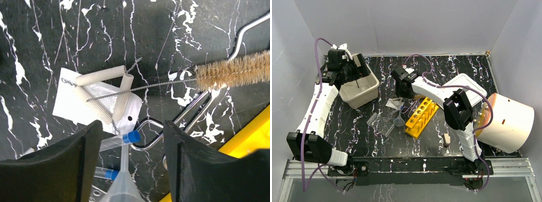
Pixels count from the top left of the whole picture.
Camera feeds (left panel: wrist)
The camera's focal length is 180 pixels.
point (166, 65) distance to camera: 7.3 inches
point (85, 16) distance to camera: 7.1 inches
point (47, 56) distance to camera: 8.0 inches
point (137, 55) distance to camera: 7.3 inches
point (108, 123) distance to camera: 8.5 inches
